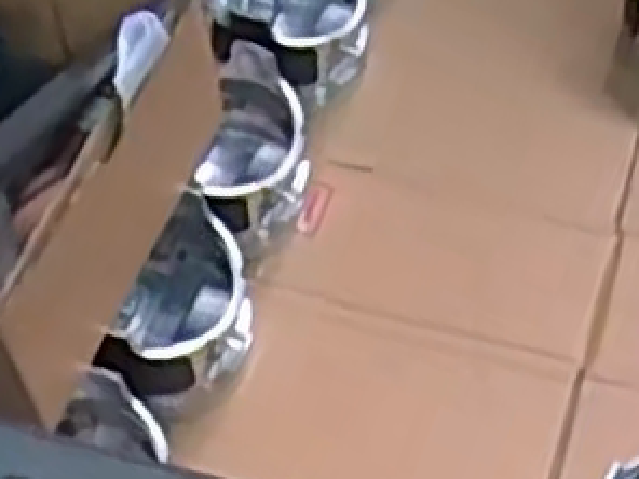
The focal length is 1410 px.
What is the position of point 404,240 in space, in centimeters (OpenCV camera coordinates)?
(4.5, 0.1, 74.0)

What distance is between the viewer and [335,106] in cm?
80.2

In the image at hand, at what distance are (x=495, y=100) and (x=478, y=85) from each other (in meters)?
0.014

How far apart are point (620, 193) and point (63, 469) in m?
0.409

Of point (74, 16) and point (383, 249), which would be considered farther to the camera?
point (383, 249)

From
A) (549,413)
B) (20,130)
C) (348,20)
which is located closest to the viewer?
(20,130)

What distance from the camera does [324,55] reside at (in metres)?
0.766

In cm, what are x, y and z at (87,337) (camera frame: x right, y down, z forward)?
(-10.2, 4.3, 61.9)

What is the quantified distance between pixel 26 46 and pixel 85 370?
17.3 centimetres

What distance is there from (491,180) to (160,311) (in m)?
0.193

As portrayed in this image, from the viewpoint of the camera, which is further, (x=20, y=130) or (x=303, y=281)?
(x=303, y=281)

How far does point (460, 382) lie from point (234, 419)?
11.3 centimetres

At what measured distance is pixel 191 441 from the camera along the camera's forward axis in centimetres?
69.8

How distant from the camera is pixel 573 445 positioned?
68.1cm

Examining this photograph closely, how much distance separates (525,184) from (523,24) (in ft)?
0.410

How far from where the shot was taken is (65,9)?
2.167 ft

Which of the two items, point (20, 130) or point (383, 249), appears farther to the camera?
point (383, 249)

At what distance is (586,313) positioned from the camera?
2.317 feet

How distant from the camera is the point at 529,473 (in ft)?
2.242

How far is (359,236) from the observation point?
0.744m

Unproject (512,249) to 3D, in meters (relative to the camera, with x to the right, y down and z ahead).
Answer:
(0.100, 0.005, 0.737)

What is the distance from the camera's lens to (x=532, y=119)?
2.573 feet

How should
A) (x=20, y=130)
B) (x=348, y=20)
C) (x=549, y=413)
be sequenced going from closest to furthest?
(x=20, y=130) < (x=549, y=413) < (x=348, y=20)
